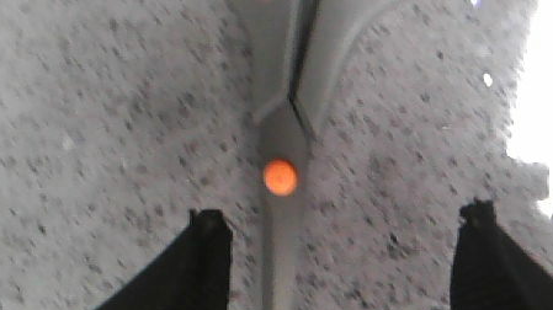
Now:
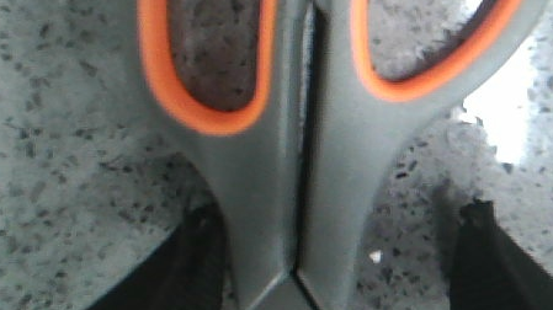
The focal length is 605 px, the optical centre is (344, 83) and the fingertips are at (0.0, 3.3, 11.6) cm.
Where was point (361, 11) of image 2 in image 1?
out of view
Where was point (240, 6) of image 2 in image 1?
out of view
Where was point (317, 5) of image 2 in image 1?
out of view
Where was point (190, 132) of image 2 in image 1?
out of view
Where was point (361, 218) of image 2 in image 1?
[337, 65]
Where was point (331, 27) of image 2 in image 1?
out of view
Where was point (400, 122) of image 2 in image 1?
[369, 5]
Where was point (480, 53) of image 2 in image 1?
out of view
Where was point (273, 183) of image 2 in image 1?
[285, 35]
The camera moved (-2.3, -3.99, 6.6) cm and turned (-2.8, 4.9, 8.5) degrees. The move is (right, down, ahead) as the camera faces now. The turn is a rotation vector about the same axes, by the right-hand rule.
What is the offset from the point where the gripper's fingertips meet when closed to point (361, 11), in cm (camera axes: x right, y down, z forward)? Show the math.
Match in image 1: out of view, so can't triangulate
Estimated depth ~ 11.4 cm
Right of the camera = (x - centre x) * depth / focal length = (361 - 344) * 11.4 / 605 = 0.3 cm
Down from the camera = (y - centre y) * depth / focal length = (11 - 83) * 11.4 / 605 = -1.4 cm
Offset = (right, down, depth) - fingertips = (0.3, -1.4, 11.4) - (0.0, 3.3, 11.6) = (0.3, -4.7, -0.2) cm
Would the fingertips close on that exact spot? no
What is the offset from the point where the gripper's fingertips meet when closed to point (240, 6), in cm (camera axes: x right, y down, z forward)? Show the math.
Match in image 1: out of view, so can't triangulate
Estimated depth ~ 12.3 cm
Right of the camera = (x - centre x) * depth / focal length = (240 - 344) * 12.3 / 605 = -2.1 cm
Down from the camera = (y - centre y) * depth / focal length = (6 - 83) * 12.3 / 605 = -1.6 cm
Offset = (right, down, depth) - fingertips = (-2.1, -1.6, 12.3) - (0.0, 3.3, 11.6) = (-2.1, -4.9, 0.7) cm
Would the fingertips close on that exact spot? no
